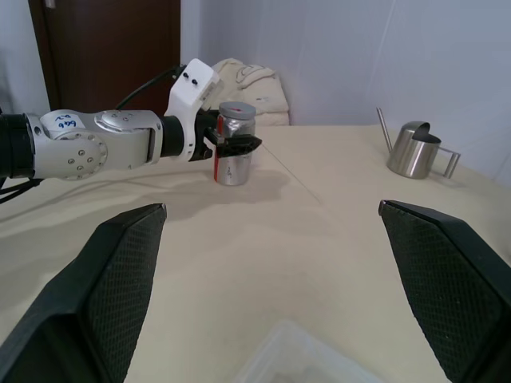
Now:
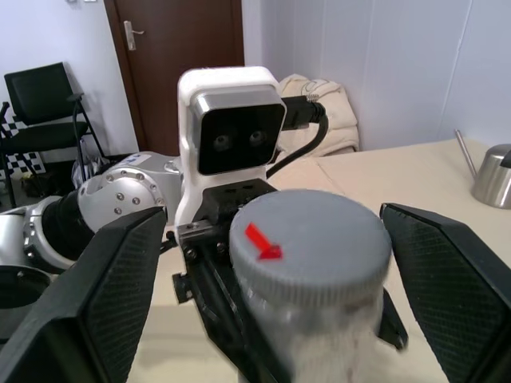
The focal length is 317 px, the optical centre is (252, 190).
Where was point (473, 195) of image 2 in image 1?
[388, 167]
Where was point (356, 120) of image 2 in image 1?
[288, 106]
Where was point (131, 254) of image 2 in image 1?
on the gripper
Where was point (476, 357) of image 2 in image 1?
on the gripper
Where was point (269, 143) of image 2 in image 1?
moved
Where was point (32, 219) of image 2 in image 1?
out of view
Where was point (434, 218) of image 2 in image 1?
on the gripper
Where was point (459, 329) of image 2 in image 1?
on the gripper
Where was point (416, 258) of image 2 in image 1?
on the gripper
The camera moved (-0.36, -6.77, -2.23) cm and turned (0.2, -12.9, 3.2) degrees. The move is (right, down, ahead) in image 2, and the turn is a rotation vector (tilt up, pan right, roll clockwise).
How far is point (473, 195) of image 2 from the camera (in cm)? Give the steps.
Match in image 1: (388, 167)
Lens distortion: small
Corrected for the turn = (388, 167) rotated by (-0.2, 12.9, -3.2) degrees = (481, 154)
Disparity in y = 154 - 195 = -41 px
Pixels from centre = 154 - 190 = -36 px
Depth = (focal length * move down - pixels from centre * move ahead) / disparity = (317 * (-6.77) - (-36) * (-2.23)) / (-41) = (-2146.09 - 80.28) / (-41) = -2226.37 / (-41) = 54.3 cm
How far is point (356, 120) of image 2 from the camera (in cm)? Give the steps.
Match in image 1: (288, 106)
Lens distortion: small
Corrected for the turn = (288, 106) rotated by (-0.2, 12.9, -3.2) degrees = (358, 99)
Disparity in y = 99 - 120 = -21 px
Pixels from centre = 99 - 190 = -91 px
Depth = (focal length * move down - pixels from centre * move ahead) / disparity = (317 * (-6.77) - (-91) * (-2.23)) / (-21) = (-2146.09 - 202.93) / (-21) = -2349.02 / (-21) = 111.9 cm
